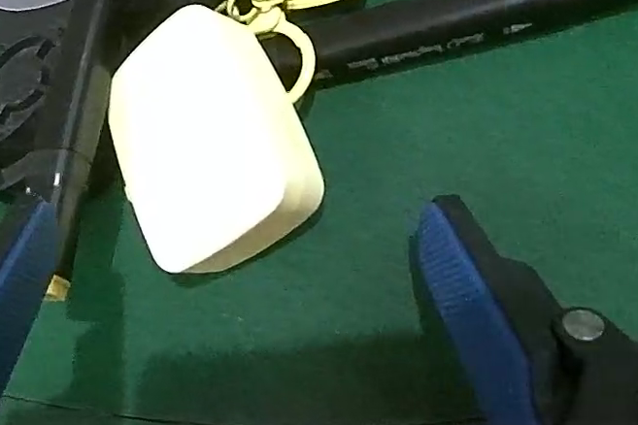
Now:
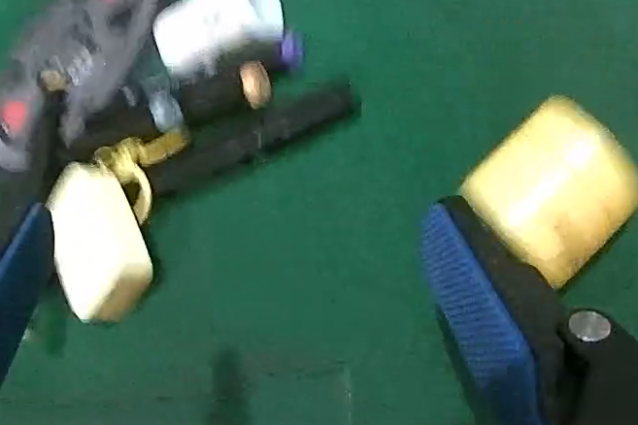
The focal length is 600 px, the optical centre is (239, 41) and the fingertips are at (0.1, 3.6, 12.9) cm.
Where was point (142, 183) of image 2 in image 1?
[302, 49]
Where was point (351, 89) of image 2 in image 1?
out of view
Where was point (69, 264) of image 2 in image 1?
[166, 171]
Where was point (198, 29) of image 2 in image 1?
out of view
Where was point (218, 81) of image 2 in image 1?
out of view
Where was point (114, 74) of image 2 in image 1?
out of view
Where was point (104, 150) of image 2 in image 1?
out of view
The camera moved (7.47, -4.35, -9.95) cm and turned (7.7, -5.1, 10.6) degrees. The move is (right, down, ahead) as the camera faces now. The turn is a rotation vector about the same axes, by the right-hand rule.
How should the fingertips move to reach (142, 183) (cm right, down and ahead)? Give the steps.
In image 1: (302, 49)
Lens distortion: small
Corrected for the turn = (302, 49) rotated by (-7.7, 5.1, -10.6) degrees = (365, 113)
Parallax in x = 365 − 142 = 223 px
Pixels from centre = 365 − 239 = 126 px
Depth = (focal length × move right − pixels from centre × move ahead) / parallax = (600 × 7.47 − 126 × (-9.95)) / 223 = (4482 − (-1253.7)) / 223 = 5735.7 / 223 = 25.7 cm
Right of the camera ≈ -4.3 cm
Down from the camera ≈ 6.3 cm
From the fingertips = (right, down, depth) − fingertips = (-4.3, 6.3, 25.7) − (0.1, 3.6, 12.9) = (-4.4, 2.7, 12.8) cm
Between the fingers? no
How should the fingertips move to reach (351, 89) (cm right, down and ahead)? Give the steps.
In image 1: out of view, so can't triangulate
Depth by eye ≈ 22.0 cm
Right of the camera = (x − centre x) × depth / focal length = (351 − 239) × 22.0 / 600 = 4.1 cm
Down from the camera = (y − centre y) × depth / focal length = (89 − 41) × 22.0 / 600 = 1.8 cm
From the fingertips = (right, down, depth) − fingertips = (4.1, 1.8, 22.0) − (0.1, 3.6, 12.9) = (4.0, -1.8, 9.1) cm
Between the fingers? no
